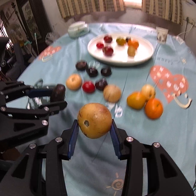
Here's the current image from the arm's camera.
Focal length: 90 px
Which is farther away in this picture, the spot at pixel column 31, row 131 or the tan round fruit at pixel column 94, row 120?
the tan round fruit at pixel column 94, row 120
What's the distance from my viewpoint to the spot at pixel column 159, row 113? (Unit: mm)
160 millimeters
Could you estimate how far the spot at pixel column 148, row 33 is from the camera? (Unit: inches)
15.7 inches
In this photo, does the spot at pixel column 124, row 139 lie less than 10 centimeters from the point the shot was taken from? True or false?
true
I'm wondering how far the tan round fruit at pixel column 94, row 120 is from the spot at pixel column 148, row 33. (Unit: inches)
23.6 inches
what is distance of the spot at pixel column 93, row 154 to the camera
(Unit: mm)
161 millimeters
